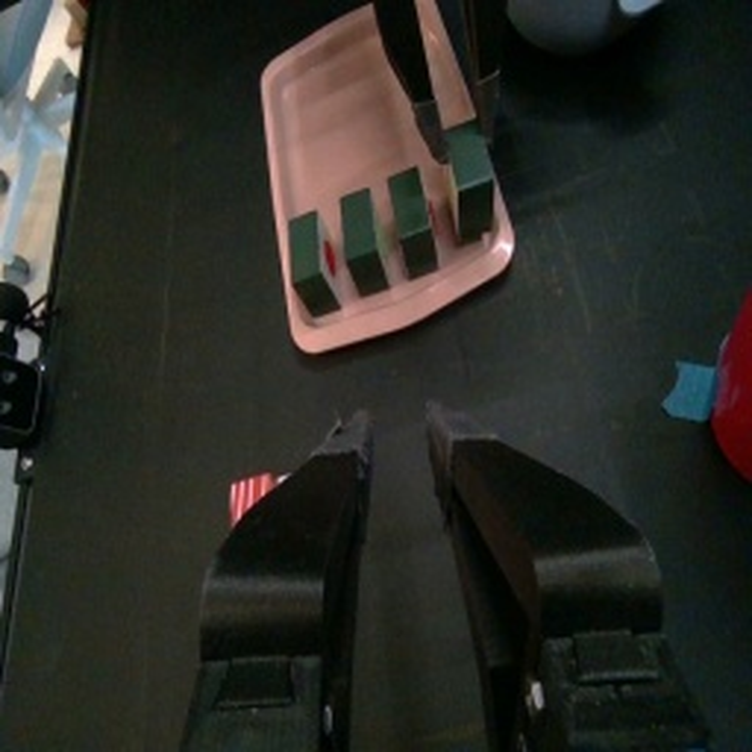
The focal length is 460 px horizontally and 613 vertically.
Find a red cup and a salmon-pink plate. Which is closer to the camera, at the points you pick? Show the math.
Red cup: pixel (732, 412), depth ~ 20.5 cm
Salmon-pink plate: pixel (339, 121), depth ~ 35.4 cm
Depths: 20.5 < 35.4
Closer: red cup
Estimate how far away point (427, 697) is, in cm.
23.0
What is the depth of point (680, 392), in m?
0.247
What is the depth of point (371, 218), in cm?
27.7
